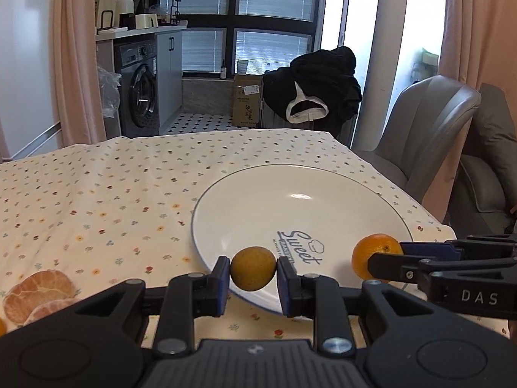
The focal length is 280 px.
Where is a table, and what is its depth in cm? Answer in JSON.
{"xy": [106, 186], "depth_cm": 33.2}
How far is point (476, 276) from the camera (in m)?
0.108
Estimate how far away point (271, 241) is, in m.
0.271
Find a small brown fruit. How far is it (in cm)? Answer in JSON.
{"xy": [253, 268], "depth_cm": 14.1}
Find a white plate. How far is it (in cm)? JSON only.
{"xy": [296, 189], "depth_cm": 32.0}
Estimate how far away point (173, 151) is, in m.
0.427
